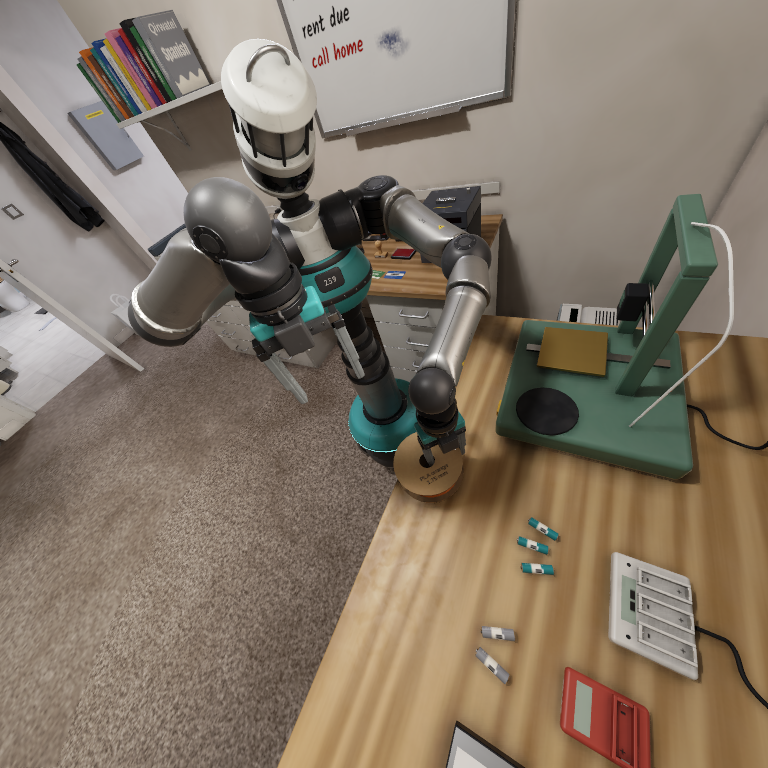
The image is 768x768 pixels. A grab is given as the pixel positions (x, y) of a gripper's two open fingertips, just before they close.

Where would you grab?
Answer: [[495, 618], [500, 649]]

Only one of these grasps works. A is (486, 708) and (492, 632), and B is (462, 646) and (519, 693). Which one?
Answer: B

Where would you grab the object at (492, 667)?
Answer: [[484, 676], [497, 650]]

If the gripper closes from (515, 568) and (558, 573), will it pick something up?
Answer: Yes

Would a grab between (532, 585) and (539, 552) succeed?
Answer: No

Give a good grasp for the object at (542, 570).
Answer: [[534, 556], [538, 582]]

